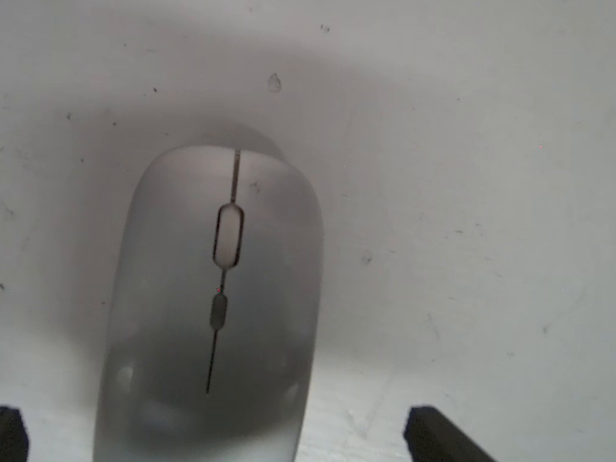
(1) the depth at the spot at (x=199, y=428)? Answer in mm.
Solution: I'd estimate 102 millimeters.
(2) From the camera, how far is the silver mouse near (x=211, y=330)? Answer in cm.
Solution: I'd say 10.1 centimeters.
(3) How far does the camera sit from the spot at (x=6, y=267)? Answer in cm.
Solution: The camera is 10.9 centimeters from the spot at (x=6, y=267).
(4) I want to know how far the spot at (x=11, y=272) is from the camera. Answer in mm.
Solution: Approximately 110 millimeters.
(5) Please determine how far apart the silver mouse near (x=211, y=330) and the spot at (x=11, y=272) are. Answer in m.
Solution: ~0.068 meters
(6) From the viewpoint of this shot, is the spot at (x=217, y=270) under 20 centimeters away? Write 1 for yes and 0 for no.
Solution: 1
